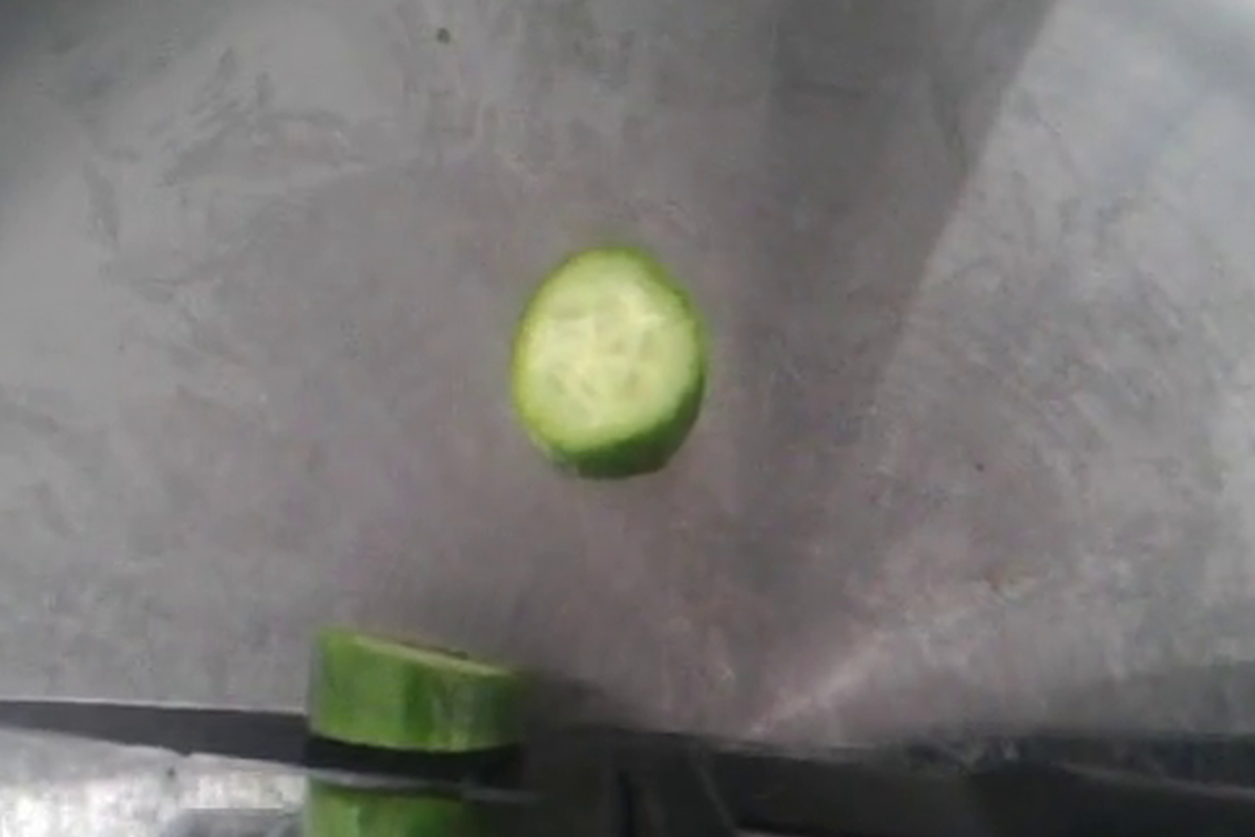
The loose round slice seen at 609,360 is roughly 0.02 m across.
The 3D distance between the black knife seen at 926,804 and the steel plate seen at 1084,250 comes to 0.07 m.
